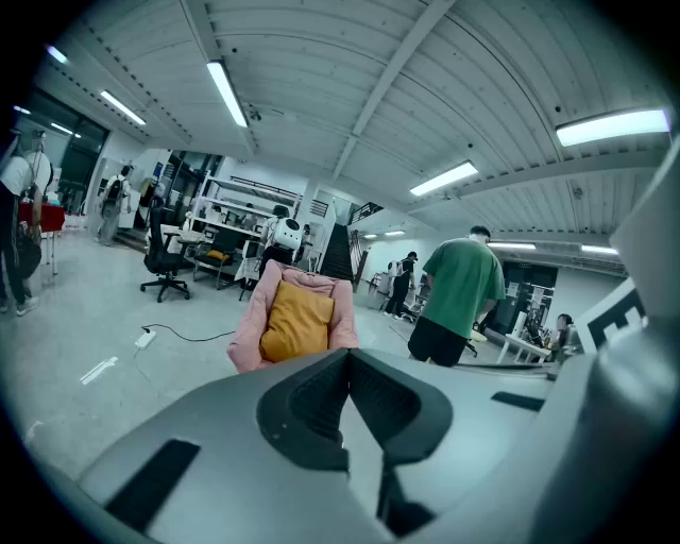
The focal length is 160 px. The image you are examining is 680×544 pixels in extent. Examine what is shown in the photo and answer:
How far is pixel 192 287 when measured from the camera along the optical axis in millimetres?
1866

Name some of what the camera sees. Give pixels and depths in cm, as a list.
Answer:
- pillow (298, 320): 81.7 cm

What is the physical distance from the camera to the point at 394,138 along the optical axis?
183.0cm

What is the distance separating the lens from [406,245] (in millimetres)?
5113

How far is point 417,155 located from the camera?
202.3 cm

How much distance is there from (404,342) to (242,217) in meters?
3.846

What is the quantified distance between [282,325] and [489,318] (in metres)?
3.711

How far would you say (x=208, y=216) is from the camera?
2.618 metres

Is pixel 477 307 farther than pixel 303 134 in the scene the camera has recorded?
No

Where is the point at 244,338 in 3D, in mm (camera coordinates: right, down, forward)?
(-392, 265, 561)

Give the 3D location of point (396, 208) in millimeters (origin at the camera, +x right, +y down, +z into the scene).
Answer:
(1378, -1628, 3821)

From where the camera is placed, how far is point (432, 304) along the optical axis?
1017 millimetres

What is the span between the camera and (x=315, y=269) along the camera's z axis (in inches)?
196.16

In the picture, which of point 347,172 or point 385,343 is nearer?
point 385,343

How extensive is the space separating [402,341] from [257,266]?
8.484ft

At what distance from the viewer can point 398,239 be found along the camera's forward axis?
5.421m

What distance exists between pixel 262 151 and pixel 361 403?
4.373 m

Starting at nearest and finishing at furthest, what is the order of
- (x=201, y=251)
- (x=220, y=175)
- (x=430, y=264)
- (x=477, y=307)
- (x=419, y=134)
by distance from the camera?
(x=477, y=307)
(x=430, y=264)
(x=419, y=134)
(x=201, y=251)
(x=220, y=175)
